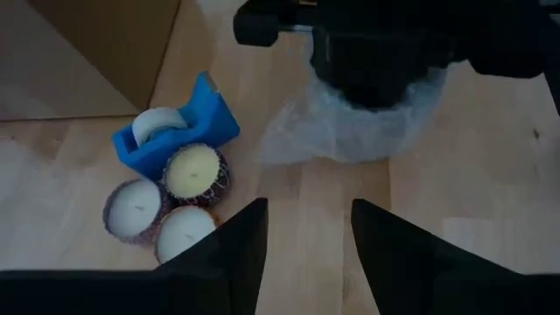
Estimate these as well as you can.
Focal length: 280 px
Need depth of pixel column 515, row 265 from the camera. (in centimetres)
Roughly 22.9 cm.

I want the one farther from the camera, pixel column 333, row 236 or pixel column 87, row 213.
Pixel column 87, row 213.

which one closer to camera, pixel column 50, row 106 or pixel column 200, row 130?
Pixel column 200, row 130.

